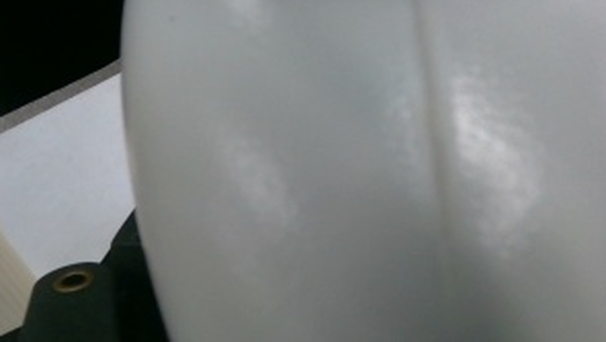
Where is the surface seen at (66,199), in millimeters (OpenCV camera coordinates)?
(-220, 27, 401)

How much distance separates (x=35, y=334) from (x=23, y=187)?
1.367 ft

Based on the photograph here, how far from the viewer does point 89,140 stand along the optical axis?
0.457 meters

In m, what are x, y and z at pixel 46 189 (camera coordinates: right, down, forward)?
(-0.245, 0.017, 0.409)

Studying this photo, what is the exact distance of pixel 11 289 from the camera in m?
0.257

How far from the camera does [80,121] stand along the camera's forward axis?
0.477 meters

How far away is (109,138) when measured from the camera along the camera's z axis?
0.460 metres

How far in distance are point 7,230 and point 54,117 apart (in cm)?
15.5

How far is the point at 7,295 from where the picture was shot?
255mm

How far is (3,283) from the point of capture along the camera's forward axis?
0.819 feet

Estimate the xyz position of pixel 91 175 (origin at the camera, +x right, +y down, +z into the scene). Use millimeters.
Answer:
(-208, 4, 424)

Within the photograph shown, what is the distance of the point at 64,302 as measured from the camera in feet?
0.224

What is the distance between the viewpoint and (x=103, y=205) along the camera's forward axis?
398 millimetres

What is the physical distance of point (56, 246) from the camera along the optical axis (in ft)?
1.201
